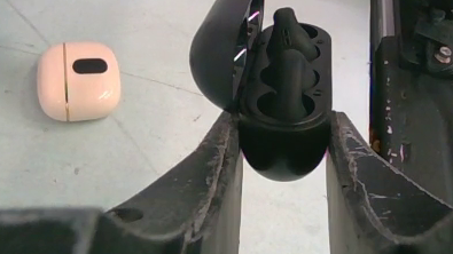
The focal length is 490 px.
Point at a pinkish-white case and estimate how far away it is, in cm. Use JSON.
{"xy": [80, 88], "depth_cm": 27.7}
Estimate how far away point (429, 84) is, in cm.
38.2
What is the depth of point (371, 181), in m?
0.091
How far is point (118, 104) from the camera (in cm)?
30.2
